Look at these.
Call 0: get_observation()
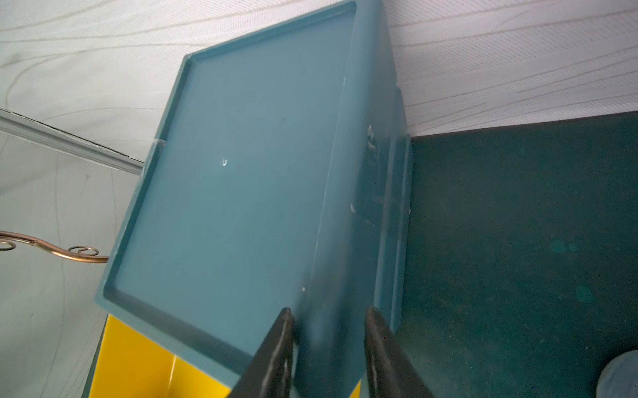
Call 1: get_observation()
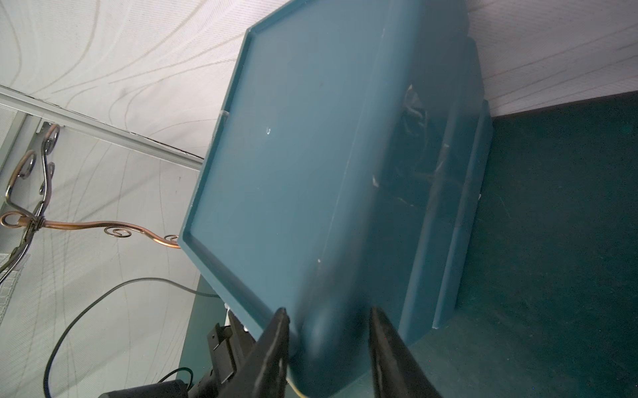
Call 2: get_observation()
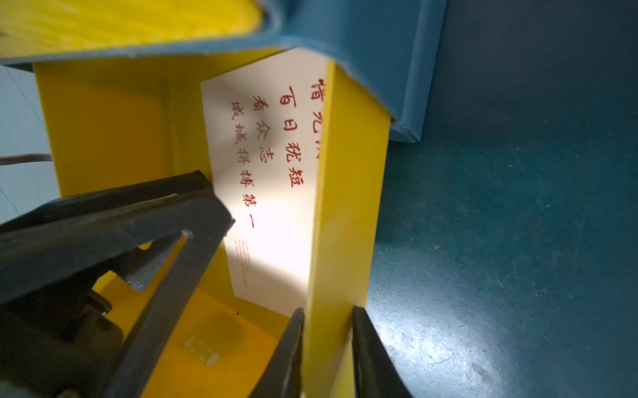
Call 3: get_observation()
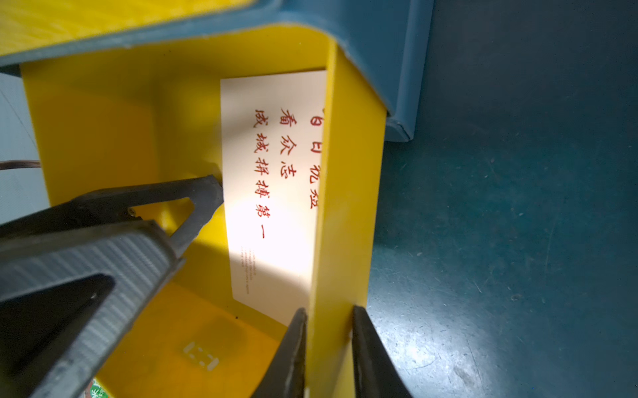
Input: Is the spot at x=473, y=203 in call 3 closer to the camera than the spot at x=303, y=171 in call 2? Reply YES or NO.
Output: NO
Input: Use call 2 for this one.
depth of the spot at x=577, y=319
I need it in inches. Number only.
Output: 5.4
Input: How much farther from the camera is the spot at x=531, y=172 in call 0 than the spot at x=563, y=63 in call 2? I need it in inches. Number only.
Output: 5.1
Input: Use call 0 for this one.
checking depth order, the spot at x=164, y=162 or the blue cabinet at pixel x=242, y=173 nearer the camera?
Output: blue cabinet at pixel x=242, y=173
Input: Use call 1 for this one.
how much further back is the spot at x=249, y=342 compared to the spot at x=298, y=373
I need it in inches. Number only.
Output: 5.3
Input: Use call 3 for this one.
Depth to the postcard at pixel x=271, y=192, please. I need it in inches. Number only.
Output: 5.3
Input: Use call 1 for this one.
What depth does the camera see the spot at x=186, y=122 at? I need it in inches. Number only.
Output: 17.9
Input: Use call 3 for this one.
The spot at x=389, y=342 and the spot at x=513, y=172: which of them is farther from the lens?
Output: spot at x=389, y=342
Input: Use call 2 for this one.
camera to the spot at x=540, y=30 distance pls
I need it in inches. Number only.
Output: 5.3
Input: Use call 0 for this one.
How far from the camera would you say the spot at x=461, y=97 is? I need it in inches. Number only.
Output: 9.9
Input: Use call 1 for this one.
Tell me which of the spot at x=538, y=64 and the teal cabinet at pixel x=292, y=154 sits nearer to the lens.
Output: teal cabinet at pixel x=292, y=154
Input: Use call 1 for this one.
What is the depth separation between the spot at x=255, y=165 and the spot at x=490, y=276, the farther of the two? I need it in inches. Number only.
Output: 3.2
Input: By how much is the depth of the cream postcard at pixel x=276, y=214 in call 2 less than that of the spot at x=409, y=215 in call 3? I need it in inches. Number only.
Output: 1.6
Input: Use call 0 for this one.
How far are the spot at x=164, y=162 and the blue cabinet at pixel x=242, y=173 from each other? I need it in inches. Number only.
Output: 3.9
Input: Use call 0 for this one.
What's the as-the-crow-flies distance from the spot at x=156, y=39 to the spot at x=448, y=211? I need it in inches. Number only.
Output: 15.0
